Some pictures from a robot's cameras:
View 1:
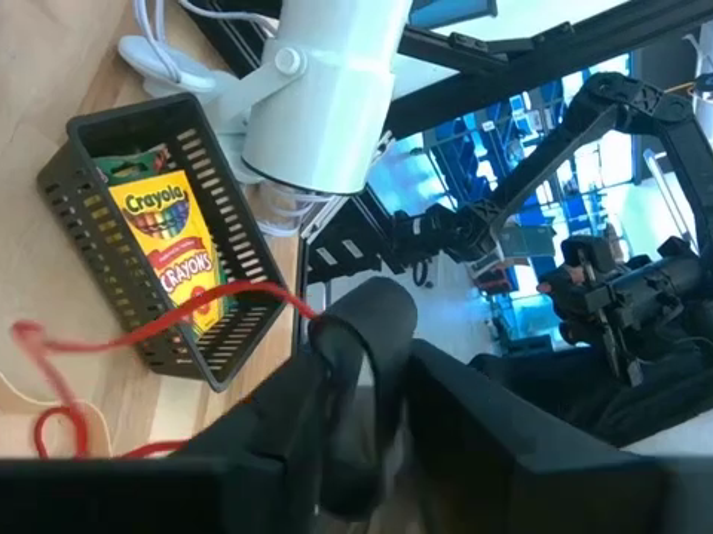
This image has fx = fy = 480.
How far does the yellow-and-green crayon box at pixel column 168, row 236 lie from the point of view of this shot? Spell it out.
twenty-eight centimetres
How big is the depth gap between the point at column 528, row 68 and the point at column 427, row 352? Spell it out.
thirty-seven centimetres
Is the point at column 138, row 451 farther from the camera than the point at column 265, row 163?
no
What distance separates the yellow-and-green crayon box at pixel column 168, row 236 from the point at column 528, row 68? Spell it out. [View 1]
thirty-eight centimetres
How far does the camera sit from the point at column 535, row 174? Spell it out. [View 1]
sixty-nine centimetres
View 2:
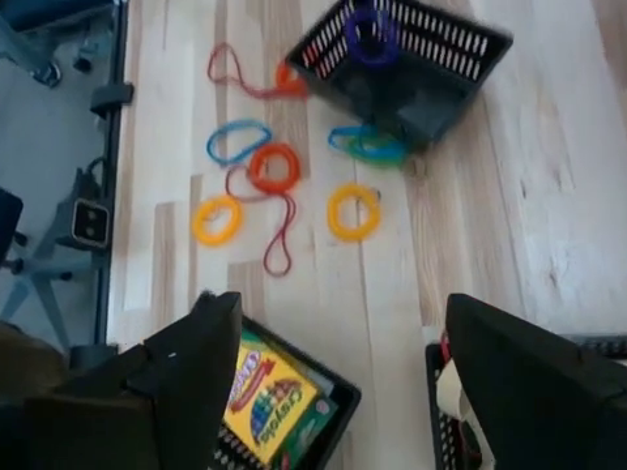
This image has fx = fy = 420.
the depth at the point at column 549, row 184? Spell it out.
thirty-five centimetres
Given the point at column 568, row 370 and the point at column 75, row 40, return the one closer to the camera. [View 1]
the point at column 75, row 40
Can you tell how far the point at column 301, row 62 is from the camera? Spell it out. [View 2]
thirty-nine centimetres
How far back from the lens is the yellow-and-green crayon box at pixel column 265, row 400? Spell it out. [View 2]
thirty-four centimetres
